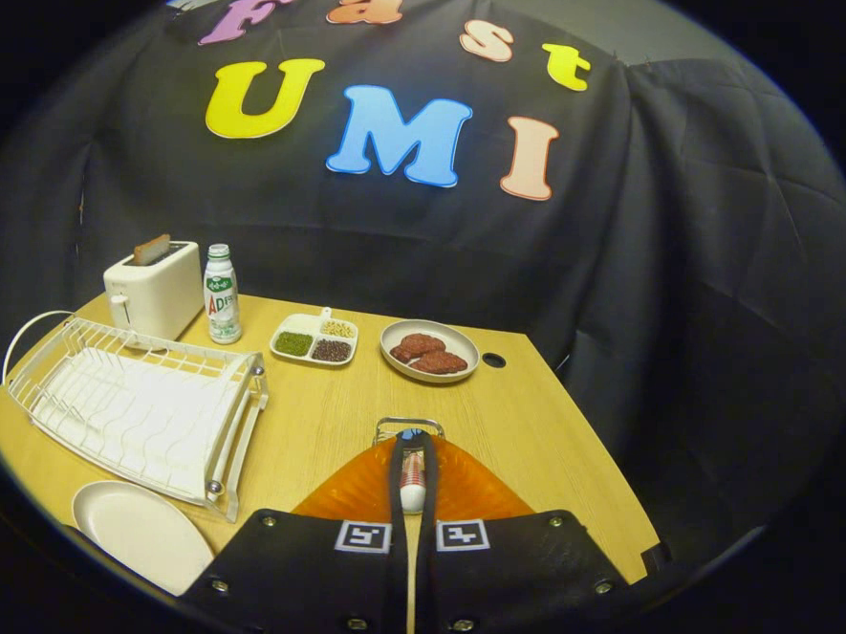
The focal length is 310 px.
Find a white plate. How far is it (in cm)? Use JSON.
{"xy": [460, 344], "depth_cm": 62.2}
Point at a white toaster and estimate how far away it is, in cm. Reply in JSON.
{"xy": [154, 292], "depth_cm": 35.5}
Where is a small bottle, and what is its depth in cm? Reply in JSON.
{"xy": [217, 274], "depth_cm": 41.8}
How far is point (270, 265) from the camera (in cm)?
74.8
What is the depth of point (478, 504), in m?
0.084
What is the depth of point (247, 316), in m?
0.584
